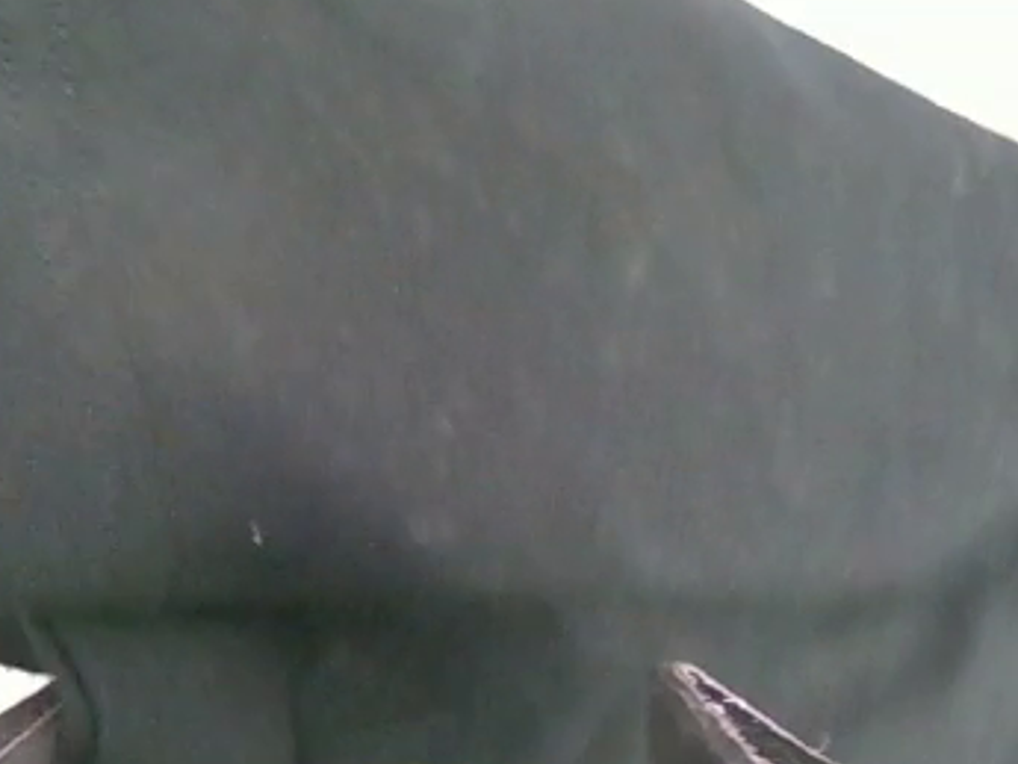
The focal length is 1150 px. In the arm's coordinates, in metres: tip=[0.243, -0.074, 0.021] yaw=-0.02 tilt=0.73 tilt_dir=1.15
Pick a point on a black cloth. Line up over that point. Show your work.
Black cloth: pixel (458, 320)
Spot straight below the gripper: (360, 668)
Gap right in the picture ≈ 0.014 m
Gap up in the picture ≈ 0.047 m
Picture right, in the arm's axes = (cos(yaw), sin(yaw)) = (cos(-0.02), sin(-0.02)) = (1.000, -0.020)
Picture up, in the arm's axes = (-sin(yaw), cos(yaw)) = (0.020, 1.000)
Move = gap right * picture right + gap up * picture up = 0.014 * (1.000, -0.020) + 0.047 * (0.020, 1.000) = (0.015, 0.047) m
Goal = tip + move = (0.243, -0.074) + (0.015, 0.047) = (0.258, -0.027) m
Distance to move = sqrt(0.015^2 + 0.047^2) = 0.049 m
Lined up before moving (within 0.02 m)? 0.049 >= 0.02, so no
